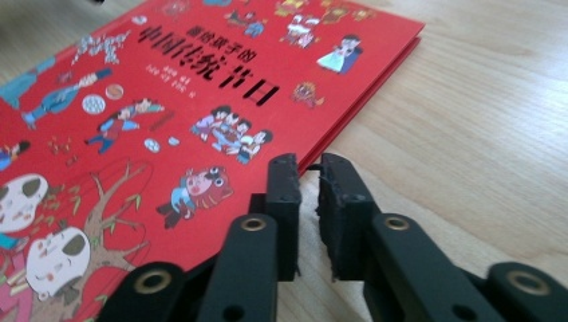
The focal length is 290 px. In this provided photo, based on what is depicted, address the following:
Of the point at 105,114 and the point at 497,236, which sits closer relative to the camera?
the point at 497,236

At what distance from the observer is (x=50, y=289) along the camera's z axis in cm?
10.0

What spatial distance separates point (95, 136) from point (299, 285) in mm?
116

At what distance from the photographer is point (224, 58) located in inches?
6.29

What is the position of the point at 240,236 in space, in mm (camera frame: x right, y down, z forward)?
(-9, 17, 64)

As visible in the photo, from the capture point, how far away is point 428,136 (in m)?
0.131

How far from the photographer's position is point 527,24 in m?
0.165

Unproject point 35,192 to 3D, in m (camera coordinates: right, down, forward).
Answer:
(-0.106, 0.014, 0.124)

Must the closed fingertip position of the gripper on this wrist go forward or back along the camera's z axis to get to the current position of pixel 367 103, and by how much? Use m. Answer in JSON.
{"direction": "forward", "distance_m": 0.033}

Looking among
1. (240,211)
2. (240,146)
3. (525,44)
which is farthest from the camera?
(525,44)

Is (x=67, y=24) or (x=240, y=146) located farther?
(x=67, y=24)

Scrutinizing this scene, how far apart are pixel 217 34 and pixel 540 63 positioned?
17.4 cm

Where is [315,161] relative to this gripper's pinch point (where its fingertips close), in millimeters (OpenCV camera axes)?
(4, -6, 8)

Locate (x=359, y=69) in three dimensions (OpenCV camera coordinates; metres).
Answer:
(0.038, -0.046, 0.146)

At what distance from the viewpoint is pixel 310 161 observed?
11.5 cm

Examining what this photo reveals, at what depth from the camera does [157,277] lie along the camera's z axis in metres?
0.057

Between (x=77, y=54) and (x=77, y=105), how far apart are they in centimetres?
5.0

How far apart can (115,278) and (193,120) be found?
0.072 m

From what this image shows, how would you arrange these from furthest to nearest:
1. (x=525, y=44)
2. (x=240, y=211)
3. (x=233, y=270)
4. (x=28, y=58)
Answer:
1. (x=28, y=58)
2. (x=525, y=44)
3. (x=240, y=211)
4. (x=233, y=270)

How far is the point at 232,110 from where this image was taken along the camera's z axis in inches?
5.39

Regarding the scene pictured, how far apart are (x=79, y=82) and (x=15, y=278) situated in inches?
4.17

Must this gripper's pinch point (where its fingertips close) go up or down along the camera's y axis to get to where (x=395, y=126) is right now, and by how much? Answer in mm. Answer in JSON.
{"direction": "up", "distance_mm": 22}

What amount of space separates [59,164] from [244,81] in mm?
93

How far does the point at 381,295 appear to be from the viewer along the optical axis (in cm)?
6.4

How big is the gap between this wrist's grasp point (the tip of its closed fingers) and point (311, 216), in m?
0.017

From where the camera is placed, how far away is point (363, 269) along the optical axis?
0.073m

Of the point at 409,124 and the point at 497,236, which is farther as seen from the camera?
the point at 409,124
